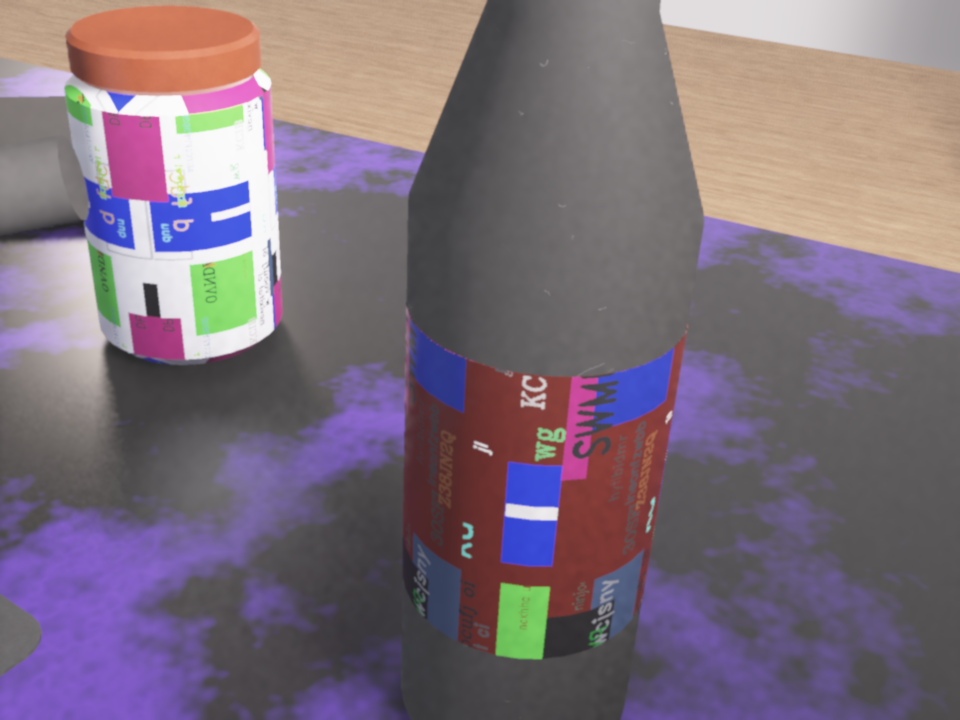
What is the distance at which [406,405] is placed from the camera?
0.791ft

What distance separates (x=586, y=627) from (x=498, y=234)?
0.098 meters

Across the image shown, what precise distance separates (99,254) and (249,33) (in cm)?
9.8

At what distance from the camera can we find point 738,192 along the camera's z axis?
10.126 feet

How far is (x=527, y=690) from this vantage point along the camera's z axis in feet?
0.831

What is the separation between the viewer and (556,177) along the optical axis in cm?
19.4

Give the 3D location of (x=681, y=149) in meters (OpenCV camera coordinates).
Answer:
(0.038, -0.040, 0.206)

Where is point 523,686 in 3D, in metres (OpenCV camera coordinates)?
(0.010, 0.075, 0.252)

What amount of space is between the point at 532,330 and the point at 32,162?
141mm

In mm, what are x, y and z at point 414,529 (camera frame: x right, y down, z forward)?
(-15, 38, 249)

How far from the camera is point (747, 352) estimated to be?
1.483ft

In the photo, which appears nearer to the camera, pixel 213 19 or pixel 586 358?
pixel 586 358

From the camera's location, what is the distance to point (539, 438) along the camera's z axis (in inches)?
8.52

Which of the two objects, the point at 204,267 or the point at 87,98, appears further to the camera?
the point at 204,267

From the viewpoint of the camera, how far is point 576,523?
0.229 meters

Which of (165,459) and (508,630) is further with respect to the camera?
(165,459)

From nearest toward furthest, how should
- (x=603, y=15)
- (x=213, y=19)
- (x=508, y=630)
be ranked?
(x=603, y=15) → (x=508, y=630) → (x=213, y=19)

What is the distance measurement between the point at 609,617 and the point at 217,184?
219mm

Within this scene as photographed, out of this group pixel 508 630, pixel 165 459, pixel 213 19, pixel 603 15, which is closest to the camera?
pixel 603 15

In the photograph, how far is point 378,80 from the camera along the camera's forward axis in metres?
3.824

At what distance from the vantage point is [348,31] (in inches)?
171.66

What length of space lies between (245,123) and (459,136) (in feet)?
0.664

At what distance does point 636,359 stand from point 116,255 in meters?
0.248
